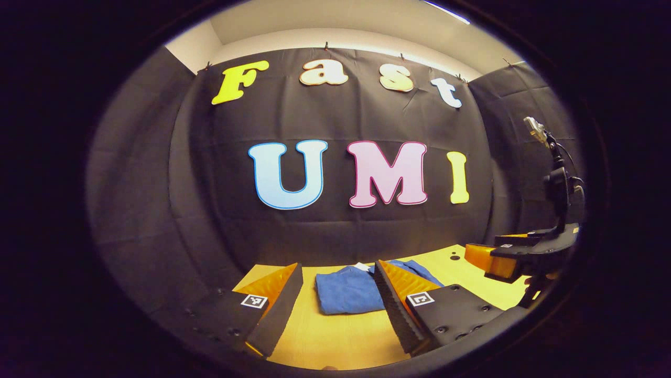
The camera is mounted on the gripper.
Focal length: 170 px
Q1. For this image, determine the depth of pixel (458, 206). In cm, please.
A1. 72.3

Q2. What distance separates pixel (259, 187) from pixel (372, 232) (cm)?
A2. 53.1

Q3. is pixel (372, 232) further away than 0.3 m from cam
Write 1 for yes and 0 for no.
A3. 1

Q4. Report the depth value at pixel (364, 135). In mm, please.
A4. 655

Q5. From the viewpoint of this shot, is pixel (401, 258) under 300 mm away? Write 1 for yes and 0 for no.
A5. 0

